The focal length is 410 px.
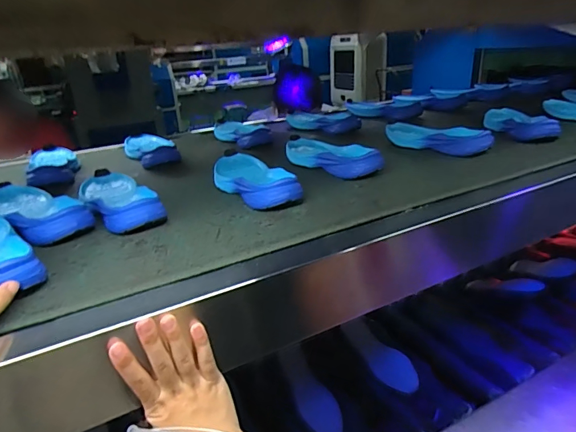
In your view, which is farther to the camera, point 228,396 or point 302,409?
point 302,409

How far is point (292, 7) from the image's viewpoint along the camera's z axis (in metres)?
0.230

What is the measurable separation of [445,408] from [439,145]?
56.4 cm

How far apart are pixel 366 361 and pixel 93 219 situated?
0.613 metres

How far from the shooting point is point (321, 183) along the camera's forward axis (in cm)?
69.3

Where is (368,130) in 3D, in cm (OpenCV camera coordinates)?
(19.7, -20.9, 102.0)

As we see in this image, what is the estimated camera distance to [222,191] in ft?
2.253

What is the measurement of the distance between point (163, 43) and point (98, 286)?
12.23 inches

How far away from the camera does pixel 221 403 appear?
1.263 feet

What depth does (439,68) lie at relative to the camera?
1655 millimetres

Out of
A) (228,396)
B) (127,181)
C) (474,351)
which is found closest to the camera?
(228,396)

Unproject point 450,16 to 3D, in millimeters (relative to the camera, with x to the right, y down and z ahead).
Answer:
(111, -136, 284)

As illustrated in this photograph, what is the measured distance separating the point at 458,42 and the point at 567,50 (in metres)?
0.356

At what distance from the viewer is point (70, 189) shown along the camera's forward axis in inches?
30.79

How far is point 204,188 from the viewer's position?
28.31 inches

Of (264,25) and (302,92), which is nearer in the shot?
(264,25)

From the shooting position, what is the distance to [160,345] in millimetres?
366

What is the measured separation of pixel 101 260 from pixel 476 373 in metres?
0.862

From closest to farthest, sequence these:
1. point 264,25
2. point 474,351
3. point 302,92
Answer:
point 264,25, point 474,351, point 302,92

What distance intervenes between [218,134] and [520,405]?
33.84 inches

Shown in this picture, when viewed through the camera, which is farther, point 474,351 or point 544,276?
point 544,276

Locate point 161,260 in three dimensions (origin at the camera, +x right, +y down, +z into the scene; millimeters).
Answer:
(-145, 51, 473)

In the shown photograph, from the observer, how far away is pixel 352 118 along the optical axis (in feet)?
3.360
